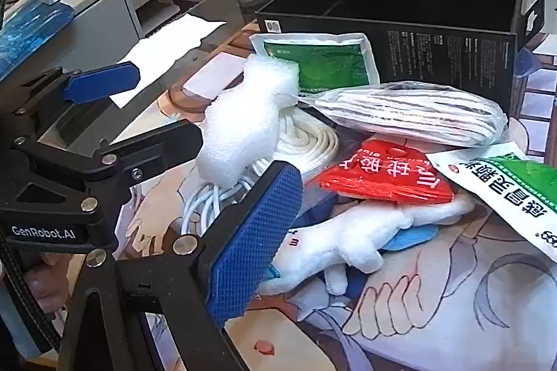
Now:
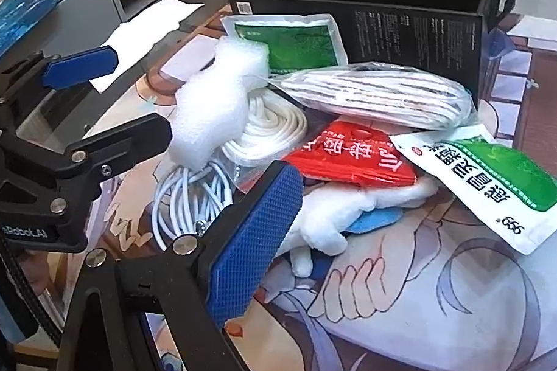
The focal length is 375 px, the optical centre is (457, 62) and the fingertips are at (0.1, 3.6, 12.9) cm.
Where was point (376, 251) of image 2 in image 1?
[412, 268]
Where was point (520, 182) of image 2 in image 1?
[555, 197]
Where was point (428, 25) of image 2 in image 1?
[462, 44]
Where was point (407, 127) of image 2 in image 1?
[442, 145]
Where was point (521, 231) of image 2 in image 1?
out of view
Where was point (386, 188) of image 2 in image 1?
[423, 206]
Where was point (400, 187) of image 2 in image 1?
[437, 204]
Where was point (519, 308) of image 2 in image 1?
[555, 321]
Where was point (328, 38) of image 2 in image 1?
[360, 57]
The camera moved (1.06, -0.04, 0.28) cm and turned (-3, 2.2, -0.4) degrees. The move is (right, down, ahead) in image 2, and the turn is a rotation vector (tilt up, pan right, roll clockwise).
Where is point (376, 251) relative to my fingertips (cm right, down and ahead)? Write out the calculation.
Match in image 1: (412, 268)
Lens distortion: too large to triangulate
Depth by eye ≈ 16.4 cm
Right of the camera ≈ -3.9 cm
Down from the camera ≈ 9.3 cm
From the fingertips = (right, down, depth) - fingertips = (-3.9, 9.3, 16.4) - (0.1, 3.6, 12.9) = (-4.0, 5.7, 3.5) cm
Between the fingers? no
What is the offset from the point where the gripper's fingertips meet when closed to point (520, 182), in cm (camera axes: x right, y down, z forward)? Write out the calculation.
Match in image 1: (555, 197)
Lens distortion: too large to triangulate
Depth by eye ≈ 16.6 cm
Right of the camera ≈ 2.9 cm
Down from the camera ≈ 5.6 cm
From the fingertips = (right, down, depth) - fingertips = (2.9, 5.6, 16.6) - (0.1, 3.6, 12.9) = (2.8, 2.0, 3.7) cm
Between the fingers? no
